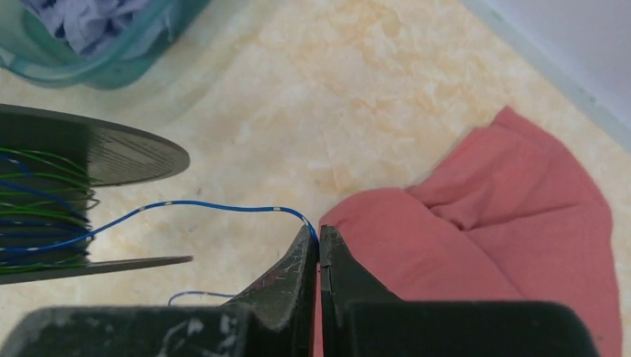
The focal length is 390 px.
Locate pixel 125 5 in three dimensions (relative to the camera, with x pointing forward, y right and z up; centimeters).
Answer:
(41.6, -20.0, 18.2)

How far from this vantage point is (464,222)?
34.3 centimetres

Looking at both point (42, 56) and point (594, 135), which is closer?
point (594, 135)

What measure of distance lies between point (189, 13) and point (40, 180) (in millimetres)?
311

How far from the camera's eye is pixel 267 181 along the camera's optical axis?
16.11 inches

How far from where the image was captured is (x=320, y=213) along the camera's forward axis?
1.301 ft

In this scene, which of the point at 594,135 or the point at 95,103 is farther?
the point at 95,103

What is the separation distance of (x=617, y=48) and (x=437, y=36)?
177 millimetres

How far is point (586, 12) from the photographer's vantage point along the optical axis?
37.1 cm

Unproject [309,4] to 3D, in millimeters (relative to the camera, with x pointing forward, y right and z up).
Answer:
(457, -7, 204)

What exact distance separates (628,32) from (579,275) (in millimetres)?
233

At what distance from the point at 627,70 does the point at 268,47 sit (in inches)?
14.74

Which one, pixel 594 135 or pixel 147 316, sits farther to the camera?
pixel 594 135

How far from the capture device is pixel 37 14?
0.46 metres

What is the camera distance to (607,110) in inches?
16.06

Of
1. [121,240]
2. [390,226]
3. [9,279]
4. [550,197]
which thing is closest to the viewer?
[9,279]

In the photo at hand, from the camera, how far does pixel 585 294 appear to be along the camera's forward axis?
355 millimetres

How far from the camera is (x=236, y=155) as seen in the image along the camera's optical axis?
1.372 ft

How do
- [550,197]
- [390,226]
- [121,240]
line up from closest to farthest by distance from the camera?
[390,226] < [550,197] < [121,240]

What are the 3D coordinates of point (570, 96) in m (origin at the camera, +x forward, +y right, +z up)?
(0.416, 0.282, 0.091)

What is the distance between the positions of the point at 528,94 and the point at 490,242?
0.18 metres

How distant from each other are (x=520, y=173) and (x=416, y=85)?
0.464ft

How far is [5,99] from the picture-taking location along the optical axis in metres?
0.45
